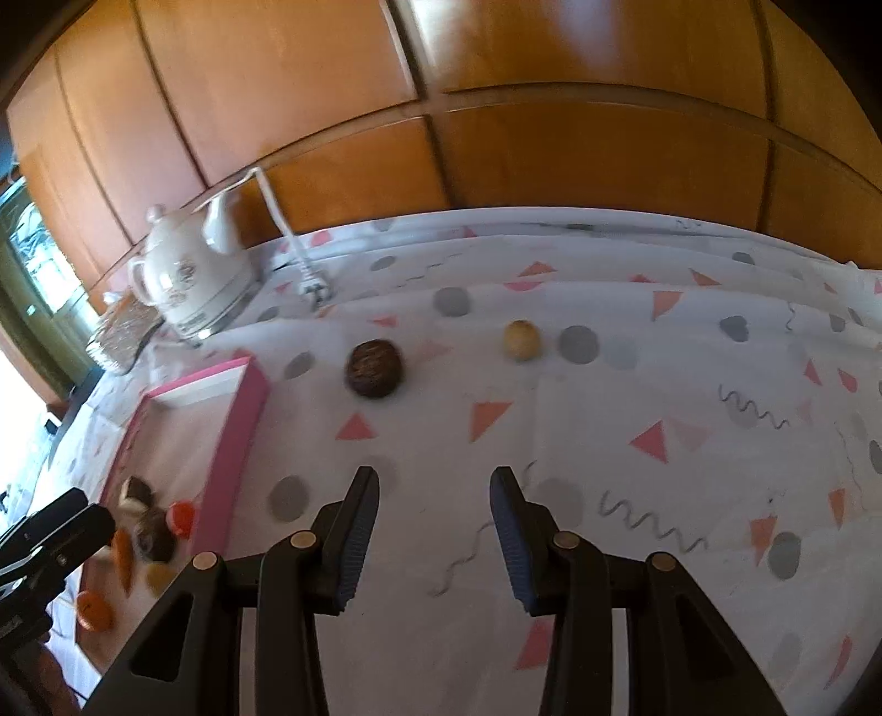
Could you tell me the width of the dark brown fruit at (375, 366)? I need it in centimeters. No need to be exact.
Looks like 4cm.
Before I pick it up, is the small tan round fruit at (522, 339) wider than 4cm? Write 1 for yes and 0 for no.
0
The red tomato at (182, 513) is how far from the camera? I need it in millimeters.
167mm, roughly.
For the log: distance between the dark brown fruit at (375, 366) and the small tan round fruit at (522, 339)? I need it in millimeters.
I get 97mm.
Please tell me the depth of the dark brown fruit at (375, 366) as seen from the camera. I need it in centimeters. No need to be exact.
Estimated at 22cm.
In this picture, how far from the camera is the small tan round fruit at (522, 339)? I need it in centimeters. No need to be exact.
About 21cm from the camera.
